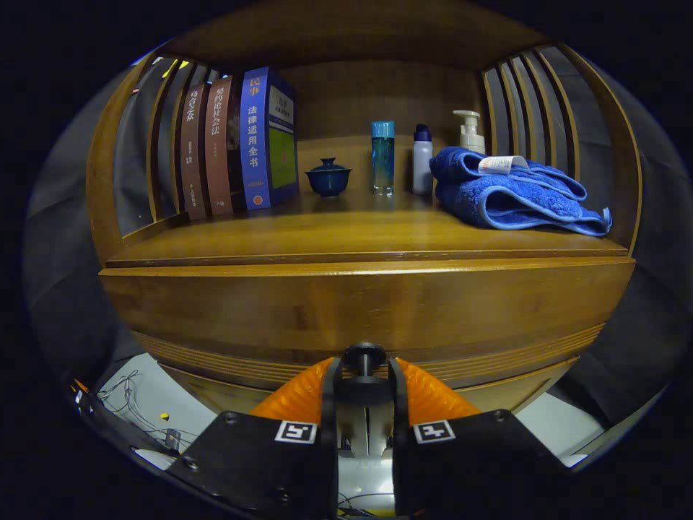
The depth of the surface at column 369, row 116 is 0.40 m.
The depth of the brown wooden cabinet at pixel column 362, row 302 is 0.12 m.
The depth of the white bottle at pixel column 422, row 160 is 0.34 m.
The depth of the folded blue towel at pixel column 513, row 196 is 0.15 m.
